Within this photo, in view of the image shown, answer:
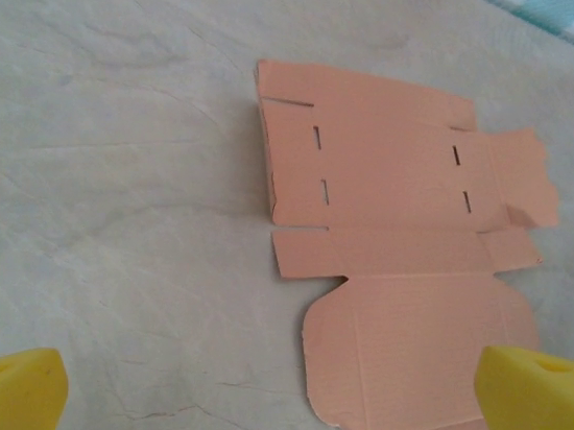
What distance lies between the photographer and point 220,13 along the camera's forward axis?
0.33 metres

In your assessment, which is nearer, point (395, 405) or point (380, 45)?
point (395, 405)

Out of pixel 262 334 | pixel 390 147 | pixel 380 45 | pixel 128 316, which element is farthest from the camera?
pixel 380 45

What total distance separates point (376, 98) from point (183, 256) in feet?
0.74

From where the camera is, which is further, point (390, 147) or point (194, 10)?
point (390, 147)

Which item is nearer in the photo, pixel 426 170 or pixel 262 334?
pixel 262 334

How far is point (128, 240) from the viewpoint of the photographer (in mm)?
236

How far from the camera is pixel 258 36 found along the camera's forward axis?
33.5cm

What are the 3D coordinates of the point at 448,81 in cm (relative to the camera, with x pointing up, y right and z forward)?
(13.5, 16.4, 42.2)

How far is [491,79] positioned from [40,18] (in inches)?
17.06

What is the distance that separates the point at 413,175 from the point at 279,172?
0.13 meters

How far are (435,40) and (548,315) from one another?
0.957 feet

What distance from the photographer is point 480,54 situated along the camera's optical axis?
0.47 meters

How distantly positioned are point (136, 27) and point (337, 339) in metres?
0.26

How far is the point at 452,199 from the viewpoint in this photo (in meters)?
0.36

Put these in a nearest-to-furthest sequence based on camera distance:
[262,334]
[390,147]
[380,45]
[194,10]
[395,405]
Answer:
[262,334]
[395,405]
[194,10]
[390,147]
[380,45]

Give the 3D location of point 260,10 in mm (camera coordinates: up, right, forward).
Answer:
(173, -23, 346)

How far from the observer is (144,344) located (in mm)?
221

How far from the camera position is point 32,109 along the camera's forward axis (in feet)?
0.78

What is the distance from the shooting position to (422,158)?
366 mm

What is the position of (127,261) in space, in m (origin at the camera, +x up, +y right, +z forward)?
(-0.027, -0.092, 0.232)

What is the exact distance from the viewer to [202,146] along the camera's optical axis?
278 mm

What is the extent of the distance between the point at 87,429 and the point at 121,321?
5.4 centimetres
